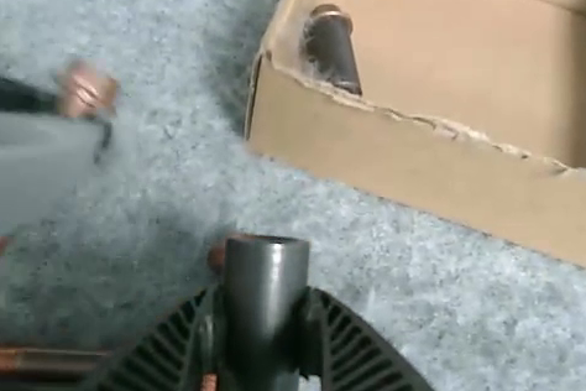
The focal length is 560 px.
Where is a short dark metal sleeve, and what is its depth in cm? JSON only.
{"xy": [265, 283], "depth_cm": 11.7}
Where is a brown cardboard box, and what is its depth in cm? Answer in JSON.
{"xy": [512, 17], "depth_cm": 29.7}
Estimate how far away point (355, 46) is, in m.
0.261
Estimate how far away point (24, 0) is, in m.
0.236
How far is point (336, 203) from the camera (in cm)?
21.4
